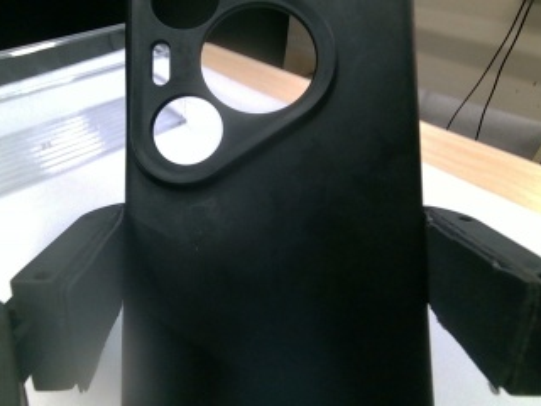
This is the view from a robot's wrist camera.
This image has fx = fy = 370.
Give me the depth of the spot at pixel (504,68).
48.5 inches
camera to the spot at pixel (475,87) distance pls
51.8 inches
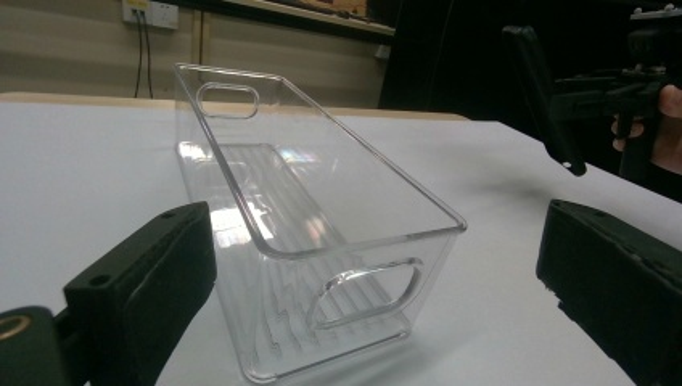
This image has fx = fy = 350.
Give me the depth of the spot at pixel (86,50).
47.1 inches
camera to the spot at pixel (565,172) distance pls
21.5 inches
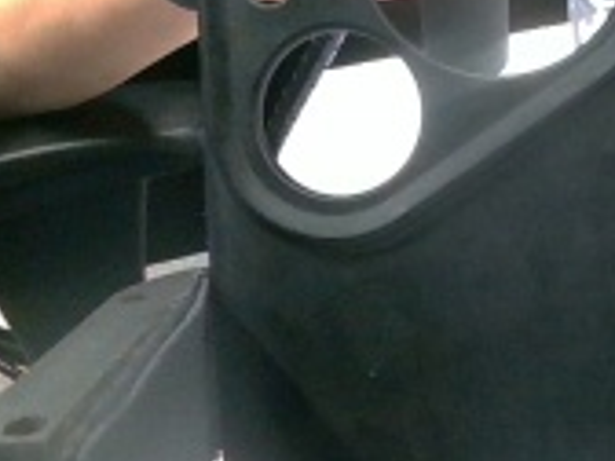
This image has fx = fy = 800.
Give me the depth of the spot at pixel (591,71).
3.6 inches
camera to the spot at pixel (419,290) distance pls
3.4 inches
